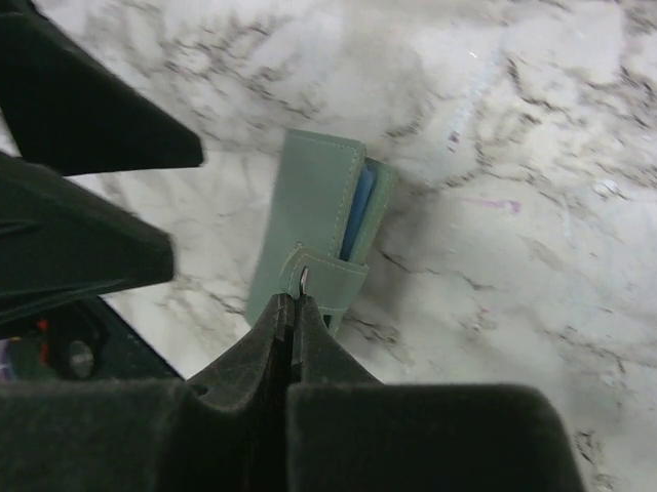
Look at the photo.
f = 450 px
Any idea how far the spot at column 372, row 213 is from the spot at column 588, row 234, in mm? Around 83 mm, point to point.
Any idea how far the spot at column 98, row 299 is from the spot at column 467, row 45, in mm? Around 311 mm, point to point.
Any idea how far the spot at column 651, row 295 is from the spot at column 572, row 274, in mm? Around 26 mm, point to point.
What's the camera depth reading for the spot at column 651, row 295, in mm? It's 165 mm away.
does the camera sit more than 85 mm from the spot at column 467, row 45 Yes.
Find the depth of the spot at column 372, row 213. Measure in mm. 181 mm.
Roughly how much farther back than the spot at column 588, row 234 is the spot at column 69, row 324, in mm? About 180 mm.
